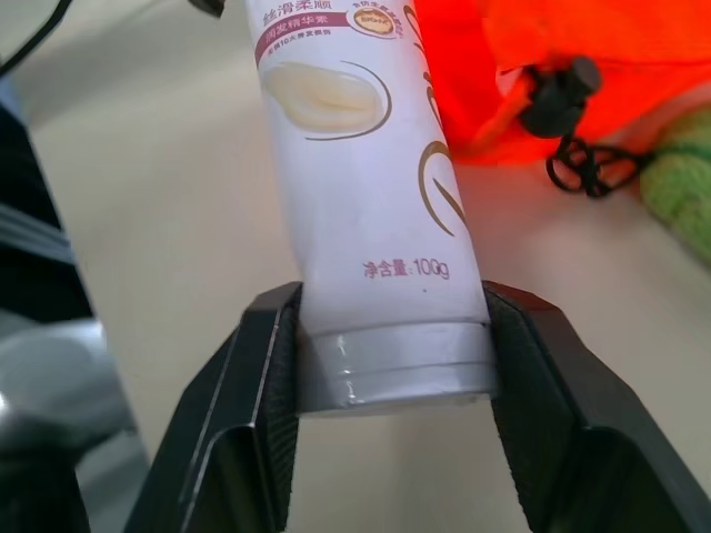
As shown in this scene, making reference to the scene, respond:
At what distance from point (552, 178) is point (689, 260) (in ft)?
0.161

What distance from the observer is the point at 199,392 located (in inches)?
2.54

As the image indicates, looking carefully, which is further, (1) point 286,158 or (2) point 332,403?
(1) point 286,158

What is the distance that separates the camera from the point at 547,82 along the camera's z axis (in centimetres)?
12.1

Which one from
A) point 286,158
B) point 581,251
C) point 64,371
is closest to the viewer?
point 286,158

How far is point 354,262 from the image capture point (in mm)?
84

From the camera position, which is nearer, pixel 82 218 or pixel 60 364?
pixel 82 218

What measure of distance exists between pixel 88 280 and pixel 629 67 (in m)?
0.202

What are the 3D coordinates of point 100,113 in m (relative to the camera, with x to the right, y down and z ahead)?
(-0.128, -0.078, 0.222)

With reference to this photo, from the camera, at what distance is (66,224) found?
192mm

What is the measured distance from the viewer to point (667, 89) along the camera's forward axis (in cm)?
13.3

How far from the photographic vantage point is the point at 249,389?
0.063 metres

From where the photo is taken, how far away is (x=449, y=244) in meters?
0.087

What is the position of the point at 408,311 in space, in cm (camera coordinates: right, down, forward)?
(1.0, 0.8, 7.8)

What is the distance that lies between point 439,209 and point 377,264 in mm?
19

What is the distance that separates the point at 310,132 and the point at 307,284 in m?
0.036

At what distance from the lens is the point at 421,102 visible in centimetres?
10.7

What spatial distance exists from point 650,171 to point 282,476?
15.2 centimetres

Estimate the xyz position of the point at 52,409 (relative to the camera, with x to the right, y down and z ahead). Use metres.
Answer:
(-0.212, 0.102, 0.309)

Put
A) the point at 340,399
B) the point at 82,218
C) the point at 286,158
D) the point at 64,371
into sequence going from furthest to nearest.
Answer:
the point at 64,371
the point at 82,218
the point at 286,158
the point at 340,399

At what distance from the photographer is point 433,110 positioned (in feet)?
0.362

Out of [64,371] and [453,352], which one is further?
[64,371]

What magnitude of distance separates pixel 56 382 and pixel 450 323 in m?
0.338
